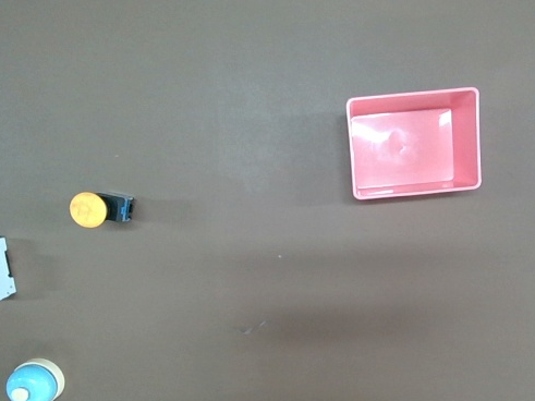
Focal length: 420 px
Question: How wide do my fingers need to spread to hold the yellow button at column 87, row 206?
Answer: Just about 4.0 cm.

